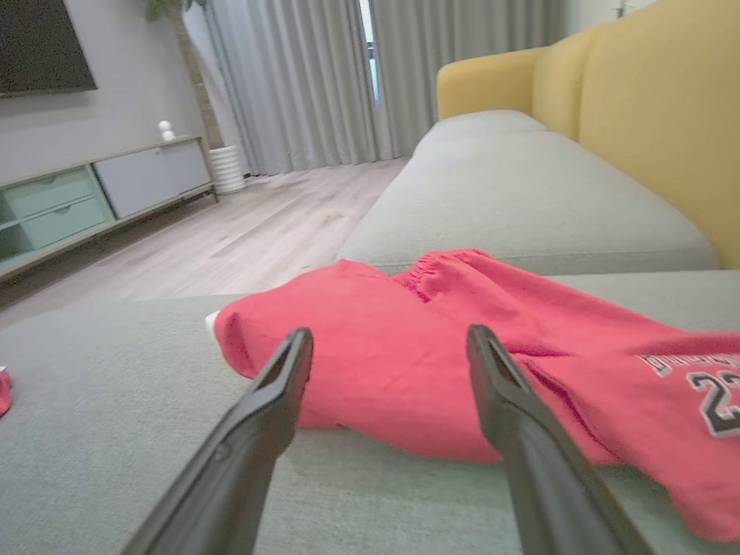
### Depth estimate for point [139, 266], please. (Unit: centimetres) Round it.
About 189 centimetres.

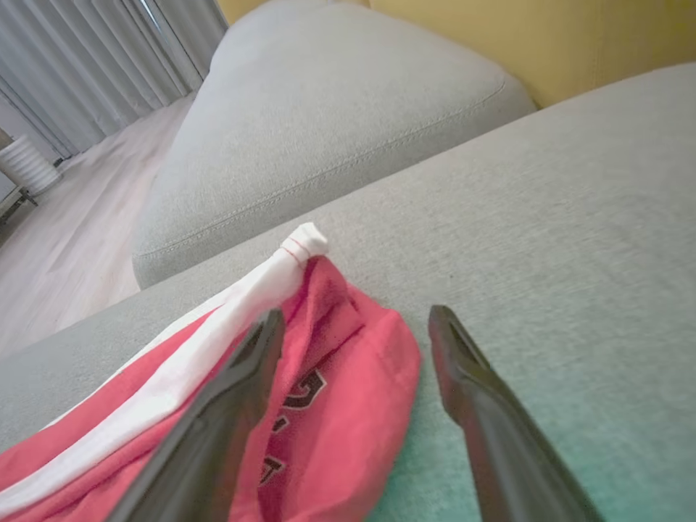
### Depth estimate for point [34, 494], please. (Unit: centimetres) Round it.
About 13 centimetres.

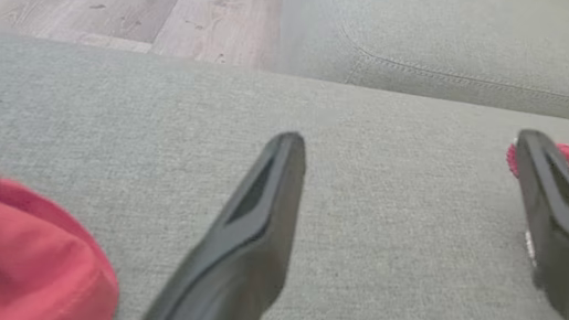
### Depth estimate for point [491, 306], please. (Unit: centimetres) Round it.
About 22 centimetres.

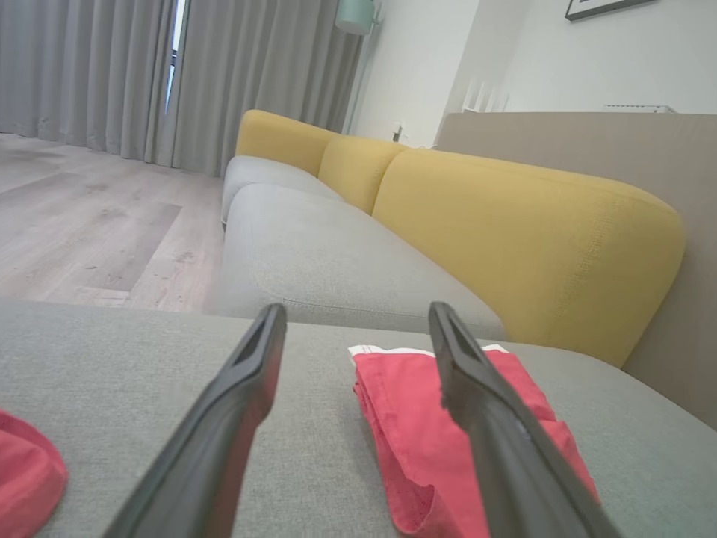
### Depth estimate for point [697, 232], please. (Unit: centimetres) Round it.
About 80 centimetres.

